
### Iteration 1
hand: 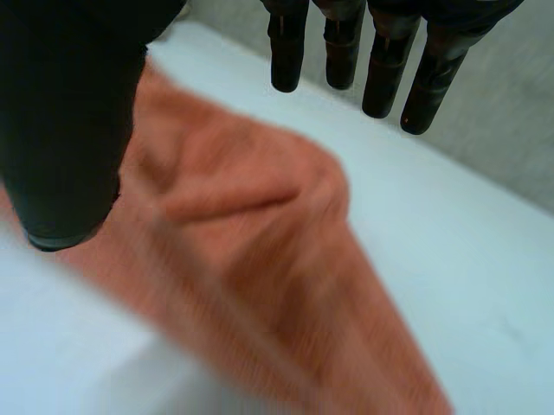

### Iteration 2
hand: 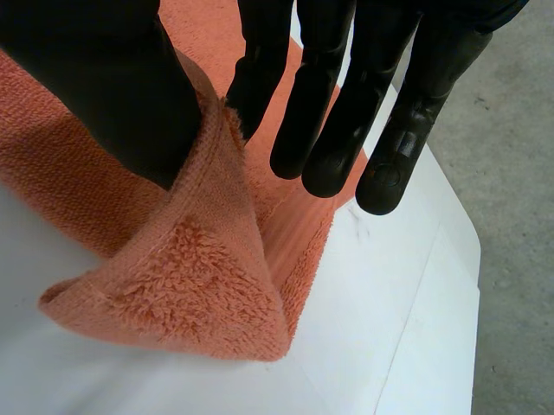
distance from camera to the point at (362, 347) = 26.1 centimetres.
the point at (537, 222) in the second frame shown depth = 59.5 centimetres.
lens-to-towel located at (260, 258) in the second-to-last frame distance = 27.3 centimetres.
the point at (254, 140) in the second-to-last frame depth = 39.2 centimetres.
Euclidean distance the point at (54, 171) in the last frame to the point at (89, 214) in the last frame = 2.4 centimetres.
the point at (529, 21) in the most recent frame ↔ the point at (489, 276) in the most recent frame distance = 45.3 centimetres.
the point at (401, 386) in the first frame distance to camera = 21.7 centimetres.
